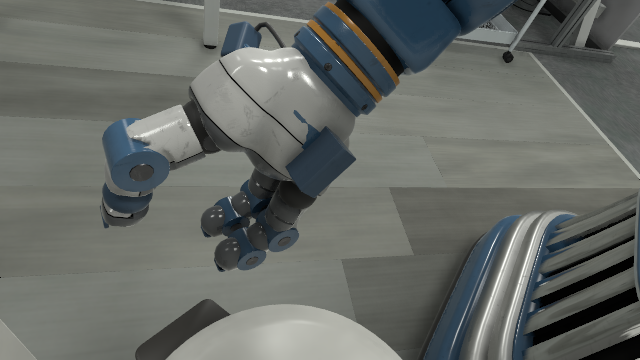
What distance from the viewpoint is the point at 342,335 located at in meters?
0.328

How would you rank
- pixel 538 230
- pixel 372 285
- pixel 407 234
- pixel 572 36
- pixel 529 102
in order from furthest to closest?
pixel 572 36 → pixel 529 102 → pixel 407 234 → pixel 372 285 → pixel 538 230

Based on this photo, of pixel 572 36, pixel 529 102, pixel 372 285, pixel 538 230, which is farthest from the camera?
pixel 572 36

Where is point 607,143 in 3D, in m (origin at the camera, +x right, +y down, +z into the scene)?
(0.998, -0.127, 1.384)

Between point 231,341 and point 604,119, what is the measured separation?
5.516ft

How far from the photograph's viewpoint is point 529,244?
67.1cm

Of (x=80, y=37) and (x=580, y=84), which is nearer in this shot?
(x=80, y=37)

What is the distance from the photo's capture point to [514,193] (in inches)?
42.83

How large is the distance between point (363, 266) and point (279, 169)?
2.120 ft

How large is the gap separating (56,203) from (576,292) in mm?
877

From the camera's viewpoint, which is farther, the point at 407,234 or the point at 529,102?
the point at 529,102

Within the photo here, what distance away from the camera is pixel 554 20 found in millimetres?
2071

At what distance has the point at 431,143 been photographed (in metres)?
1.143

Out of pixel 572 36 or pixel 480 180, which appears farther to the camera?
pixel 572 36

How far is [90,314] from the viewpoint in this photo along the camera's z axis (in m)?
0.638

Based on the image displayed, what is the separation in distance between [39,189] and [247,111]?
0.760 metres

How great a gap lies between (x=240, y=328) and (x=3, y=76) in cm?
96.7

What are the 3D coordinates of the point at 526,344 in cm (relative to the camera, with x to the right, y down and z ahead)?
(27.7, 22.1, 53.4)

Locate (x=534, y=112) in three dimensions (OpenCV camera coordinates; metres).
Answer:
(0.754, -0.237, 1.401)

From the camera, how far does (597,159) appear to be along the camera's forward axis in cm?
130.1

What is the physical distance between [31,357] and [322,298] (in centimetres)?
60.6

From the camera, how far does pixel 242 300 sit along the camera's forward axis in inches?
28.07

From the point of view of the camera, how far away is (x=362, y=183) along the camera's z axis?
973 millimetres
